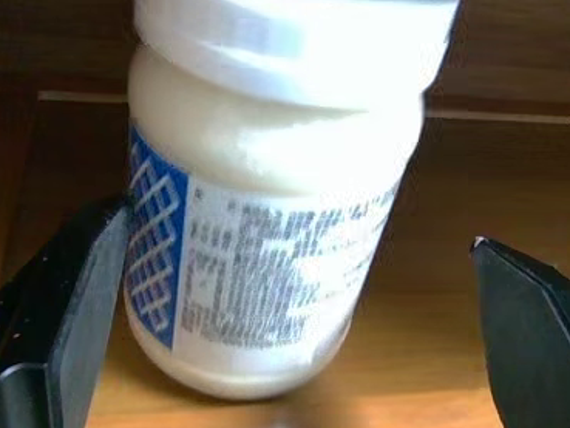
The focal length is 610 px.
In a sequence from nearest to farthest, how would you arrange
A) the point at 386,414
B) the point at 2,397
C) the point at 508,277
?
the point at 2,397, the point at 508,277, the point at 386,414

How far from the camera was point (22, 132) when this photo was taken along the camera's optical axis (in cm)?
20.2

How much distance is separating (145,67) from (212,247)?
0.110ft

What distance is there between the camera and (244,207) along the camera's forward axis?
10.2cm

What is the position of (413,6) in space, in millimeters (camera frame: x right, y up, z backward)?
(19, 31, -90)

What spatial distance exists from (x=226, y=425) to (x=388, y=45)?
0.284 feet

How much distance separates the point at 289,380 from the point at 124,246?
1.85 inches

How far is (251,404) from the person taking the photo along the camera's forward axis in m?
0.137

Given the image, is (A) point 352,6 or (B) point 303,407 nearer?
(A) point 352,6

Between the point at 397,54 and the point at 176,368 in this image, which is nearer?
the point at 397,54

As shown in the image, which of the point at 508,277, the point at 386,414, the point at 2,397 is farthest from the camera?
the point at 386,414

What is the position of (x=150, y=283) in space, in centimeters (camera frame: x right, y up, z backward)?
(-2.7, -1.4, -12.3)

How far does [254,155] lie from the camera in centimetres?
9.7

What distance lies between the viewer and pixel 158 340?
5.11 inches

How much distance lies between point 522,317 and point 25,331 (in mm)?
72

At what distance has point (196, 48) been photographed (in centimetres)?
9.0

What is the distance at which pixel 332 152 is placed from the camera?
0.322ft

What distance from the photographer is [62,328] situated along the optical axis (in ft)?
0.244

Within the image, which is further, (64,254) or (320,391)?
(320,391)

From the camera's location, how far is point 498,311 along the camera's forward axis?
0.344 feet

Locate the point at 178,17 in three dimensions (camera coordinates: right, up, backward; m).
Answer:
(-0.016, 0.029, -0.090)

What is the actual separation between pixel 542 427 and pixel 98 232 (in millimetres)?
71
